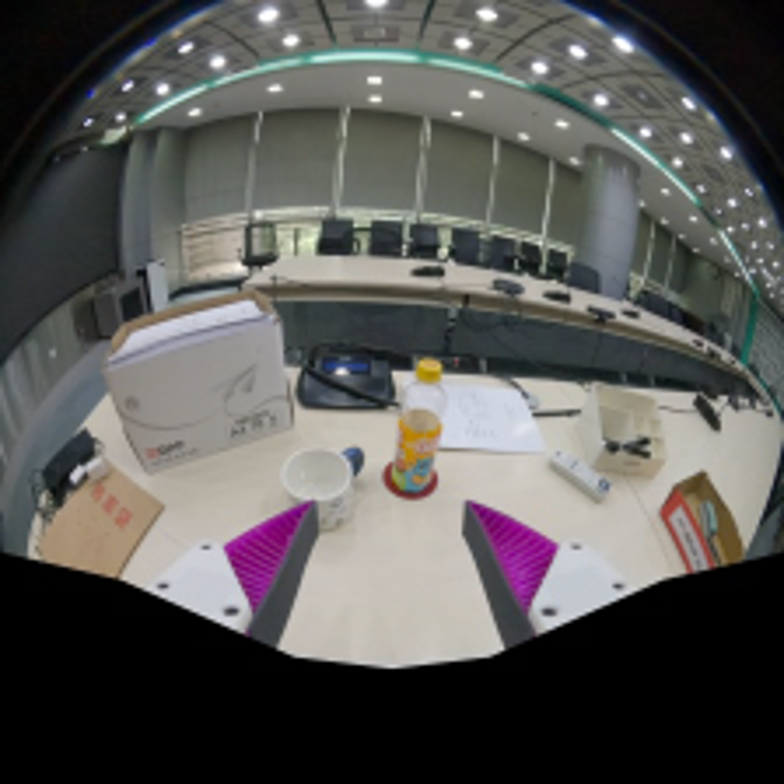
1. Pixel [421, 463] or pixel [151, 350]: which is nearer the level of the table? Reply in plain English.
It's pixel [421, 463].
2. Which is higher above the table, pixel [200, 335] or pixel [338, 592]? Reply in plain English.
Pixel [200, 335] is higher.
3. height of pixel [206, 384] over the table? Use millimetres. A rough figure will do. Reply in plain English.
Its height is 147 mm.
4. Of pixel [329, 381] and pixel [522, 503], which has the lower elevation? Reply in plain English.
It's pixel [522, 503].
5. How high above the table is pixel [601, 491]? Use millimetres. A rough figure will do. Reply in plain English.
It's 25 mm up.
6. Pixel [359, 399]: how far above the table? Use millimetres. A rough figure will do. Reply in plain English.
It's 17 mm up.
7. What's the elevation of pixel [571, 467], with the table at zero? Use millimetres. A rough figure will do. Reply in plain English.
Its height is 25 mm.
